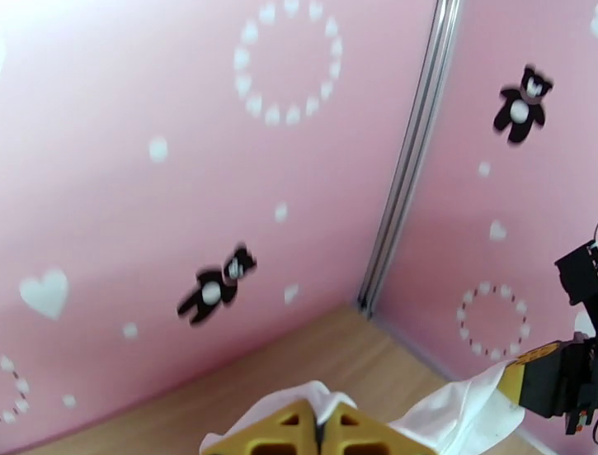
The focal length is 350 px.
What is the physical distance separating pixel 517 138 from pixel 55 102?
0.65 meters

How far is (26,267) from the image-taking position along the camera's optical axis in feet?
0.94

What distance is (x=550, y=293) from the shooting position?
0.49 m

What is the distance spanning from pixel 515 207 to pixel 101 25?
65.2 cm

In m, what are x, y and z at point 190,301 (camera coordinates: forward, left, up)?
(0.480, 0.159, -0.106)

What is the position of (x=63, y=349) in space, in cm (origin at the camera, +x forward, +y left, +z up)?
(35.5, 31.7, -15.7)

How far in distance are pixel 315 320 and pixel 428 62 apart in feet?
1.87

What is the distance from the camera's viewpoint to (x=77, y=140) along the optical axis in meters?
0.28

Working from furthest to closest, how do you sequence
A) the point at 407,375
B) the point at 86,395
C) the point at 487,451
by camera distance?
the point at 407,375 > the point at 487,451 > the point at 86,395

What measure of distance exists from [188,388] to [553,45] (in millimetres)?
855

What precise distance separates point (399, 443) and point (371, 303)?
0.78 meters

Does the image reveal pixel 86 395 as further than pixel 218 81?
Yes

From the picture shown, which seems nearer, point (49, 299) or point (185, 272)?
point (49, 299)

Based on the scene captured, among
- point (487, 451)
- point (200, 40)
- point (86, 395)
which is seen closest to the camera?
point (200, 40)

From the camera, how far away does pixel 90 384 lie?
405 mm

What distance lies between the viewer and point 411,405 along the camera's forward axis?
0.56 metres

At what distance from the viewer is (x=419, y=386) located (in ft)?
1.96

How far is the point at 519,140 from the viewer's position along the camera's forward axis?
48.5 centimetres

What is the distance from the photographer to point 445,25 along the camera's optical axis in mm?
500

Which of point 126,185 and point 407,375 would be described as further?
point 407,375

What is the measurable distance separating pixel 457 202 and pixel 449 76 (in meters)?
0.24

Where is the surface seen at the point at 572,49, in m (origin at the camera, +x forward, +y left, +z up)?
(0.354, -0.433, 0.298)

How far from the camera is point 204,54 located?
0.33 meters
